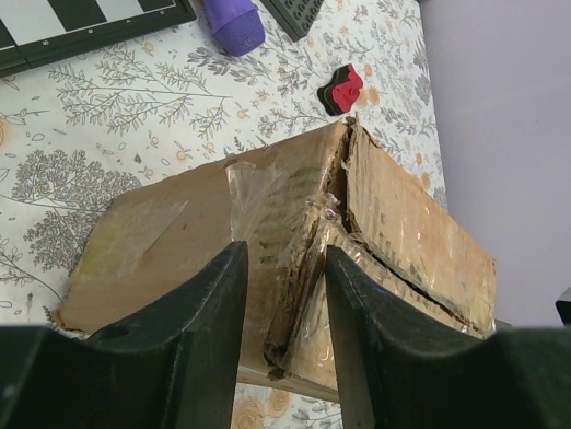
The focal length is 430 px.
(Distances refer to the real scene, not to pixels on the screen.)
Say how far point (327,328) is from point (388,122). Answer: 54.8 cm
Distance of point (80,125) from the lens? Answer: 31.5 cm
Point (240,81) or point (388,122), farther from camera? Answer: Point (388,122)
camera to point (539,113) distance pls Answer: 69.7 cm
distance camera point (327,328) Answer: 14.8 cm
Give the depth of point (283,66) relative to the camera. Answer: 48.9 cm
